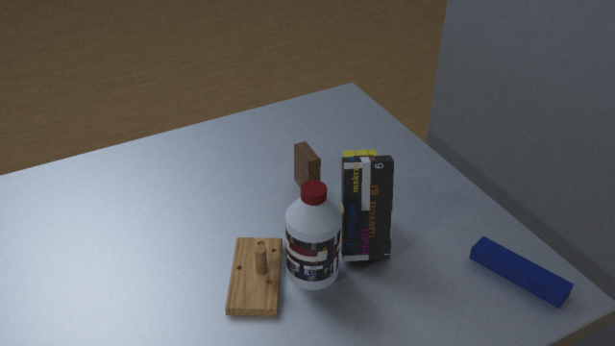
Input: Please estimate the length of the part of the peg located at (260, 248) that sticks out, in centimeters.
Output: 4 centimeters
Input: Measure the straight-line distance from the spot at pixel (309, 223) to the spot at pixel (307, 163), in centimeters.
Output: 17 centimeters
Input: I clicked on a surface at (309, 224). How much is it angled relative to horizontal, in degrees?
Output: 53 degrees
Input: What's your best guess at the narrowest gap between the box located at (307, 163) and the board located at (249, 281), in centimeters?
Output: 10 centimeters
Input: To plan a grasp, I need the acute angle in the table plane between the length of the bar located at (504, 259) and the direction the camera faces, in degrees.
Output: 47 degrees
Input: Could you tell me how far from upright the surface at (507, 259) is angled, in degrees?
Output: 89 degrees
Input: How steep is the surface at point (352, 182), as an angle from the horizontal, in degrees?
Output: 74 degrees
